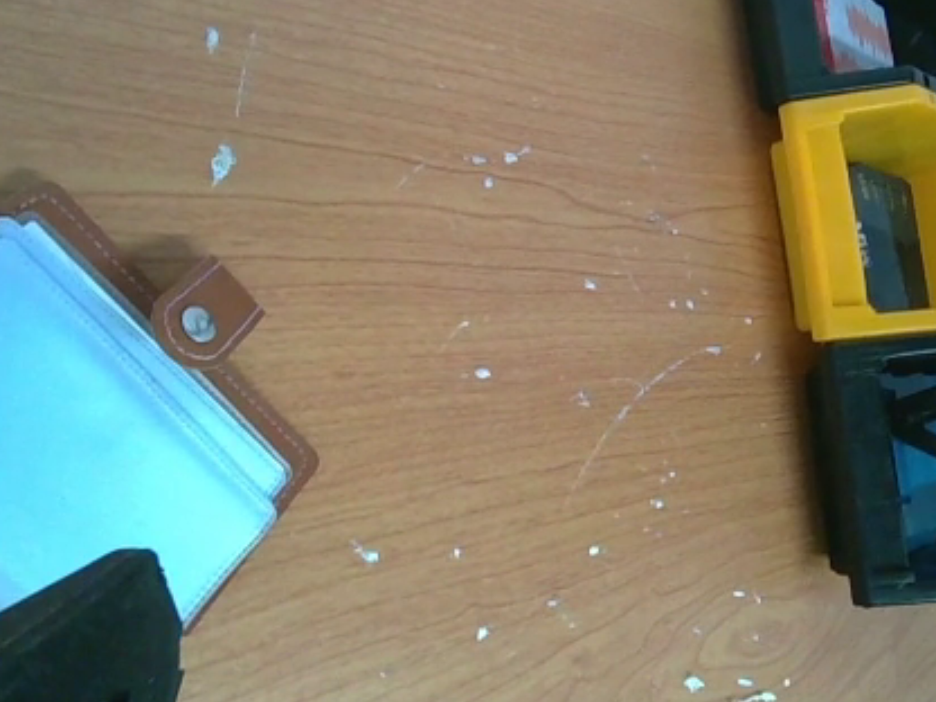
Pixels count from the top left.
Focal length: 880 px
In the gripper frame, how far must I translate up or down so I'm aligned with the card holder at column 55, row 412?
down 3.9 centimetres
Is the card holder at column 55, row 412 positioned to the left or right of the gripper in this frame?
left
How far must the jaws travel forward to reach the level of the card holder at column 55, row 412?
9.5 centimetres
